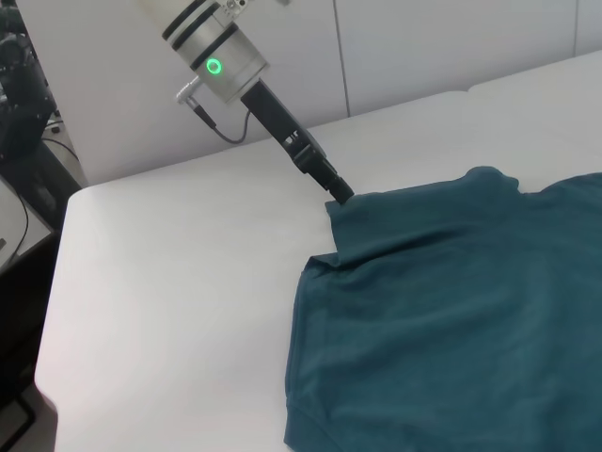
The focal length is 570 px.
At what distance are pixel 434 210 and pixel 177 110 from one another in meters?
0.413

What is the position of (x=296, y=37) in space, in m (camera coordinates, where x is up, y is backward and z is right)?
(0.263, -0.788, -0.013)

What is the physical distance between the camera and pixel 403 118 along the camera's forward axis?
0.813m

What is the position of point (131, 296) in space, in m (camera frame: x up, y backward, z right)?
(-0.065, -0.546, -0.167)

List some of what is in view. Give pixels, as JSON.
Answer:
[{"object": "green ring light", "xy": [215, 67]}]

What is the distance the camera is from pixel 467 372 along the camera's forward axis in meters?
0.384

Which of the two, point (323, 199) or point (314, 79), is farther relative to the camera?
point (314, 79)

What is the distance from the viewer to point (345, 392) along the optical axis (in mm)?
387

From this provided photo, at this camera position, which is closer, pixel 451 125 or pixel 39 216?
pixel 451 125

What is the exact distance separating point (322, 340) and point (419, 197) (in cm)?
21.9

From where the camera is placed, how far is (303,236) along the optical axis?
58.2 cm

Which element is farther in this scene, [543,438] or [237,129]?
[237,129]

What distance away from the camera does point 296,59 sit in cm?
80.3

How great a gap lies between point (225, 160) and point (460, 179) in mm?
343

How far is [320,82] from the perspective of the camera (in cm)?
82.9

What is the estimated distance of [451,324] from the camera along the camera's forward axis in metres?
0.425

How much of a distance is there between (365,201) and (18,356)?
0.518m

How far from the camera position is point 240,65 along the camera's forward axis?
463 millimetres
